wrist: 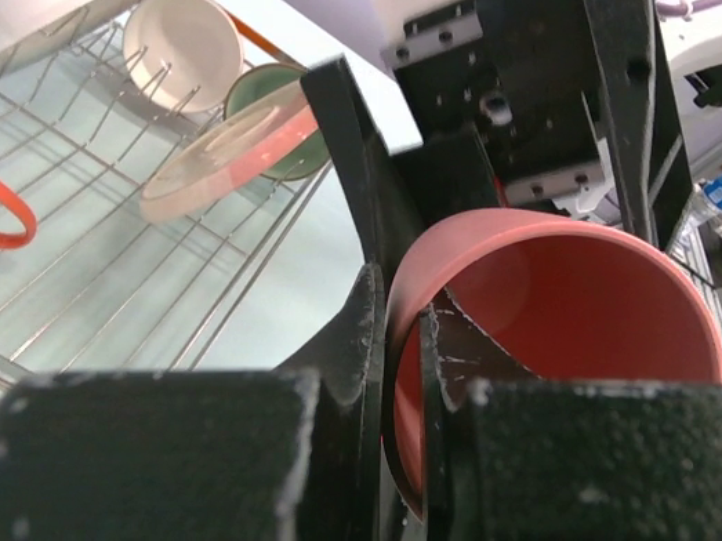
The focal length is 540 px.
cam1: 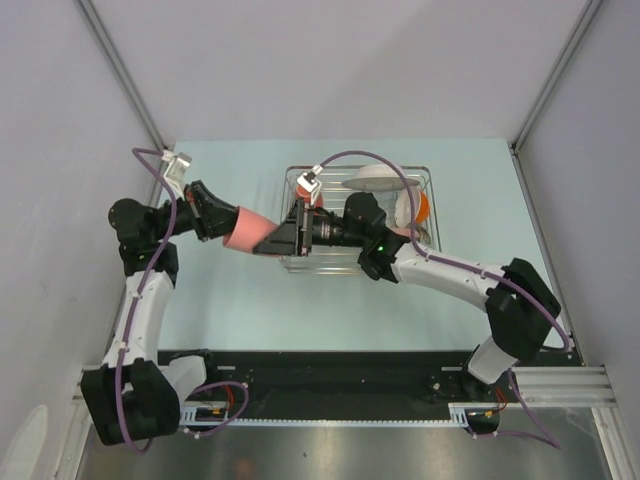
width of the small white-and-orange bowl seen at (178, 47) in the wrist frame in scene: 11.2cm
